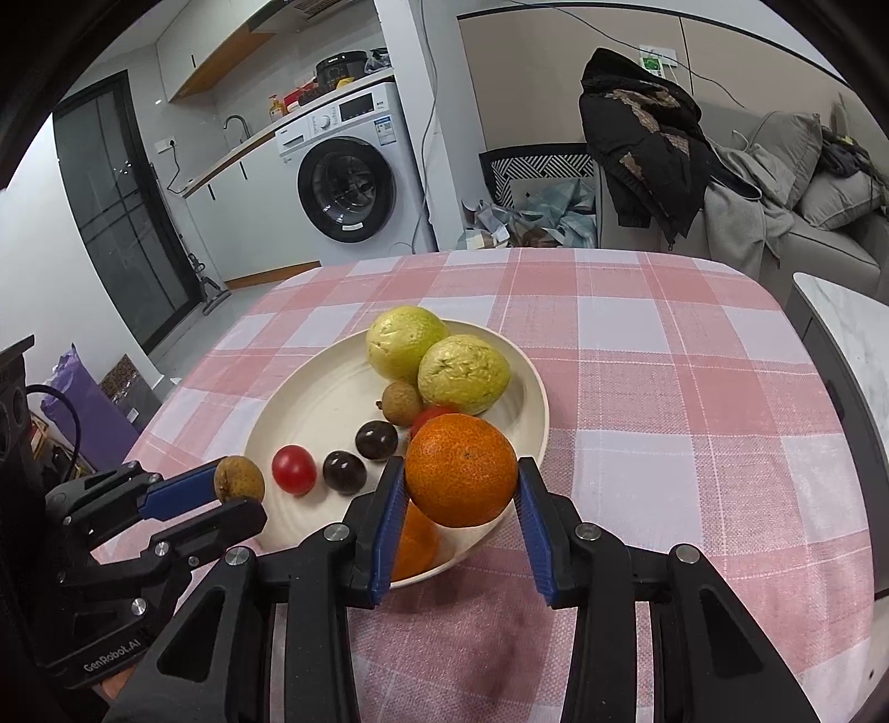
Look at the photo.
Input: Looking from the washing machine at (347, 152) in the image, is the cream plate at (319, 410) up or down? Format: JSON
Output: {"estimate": "down"}
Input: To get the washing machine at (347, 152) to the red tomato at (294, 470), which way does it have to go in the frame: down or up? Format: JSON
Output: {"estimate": "down"}
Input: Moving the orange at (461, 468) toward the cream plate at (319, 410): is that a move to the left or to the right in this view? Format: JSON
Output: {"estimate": "left"}
